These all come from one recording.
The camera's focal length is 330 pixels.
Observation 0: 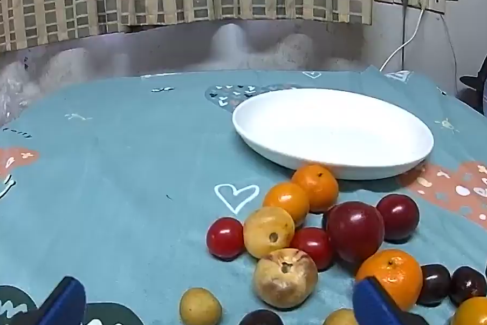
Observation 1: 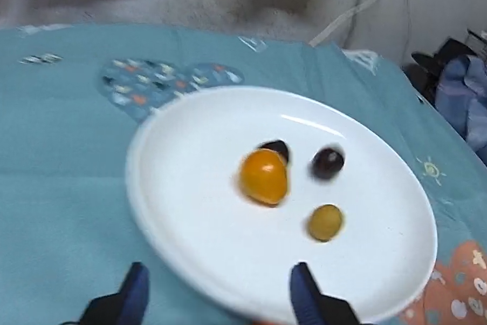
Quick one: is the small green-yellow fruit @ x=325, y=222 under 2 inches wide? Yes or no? Yes.
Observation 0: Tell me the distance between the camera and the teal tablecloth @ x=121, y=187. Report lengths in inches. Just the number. 13.2
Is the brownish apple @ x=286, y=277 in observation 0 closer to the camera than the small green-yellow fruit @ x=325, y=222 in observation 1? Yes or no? Yes.
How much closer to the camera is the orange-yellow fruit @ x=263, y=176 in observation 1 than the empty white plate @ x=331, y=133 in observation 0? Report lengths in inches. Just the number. 7.2
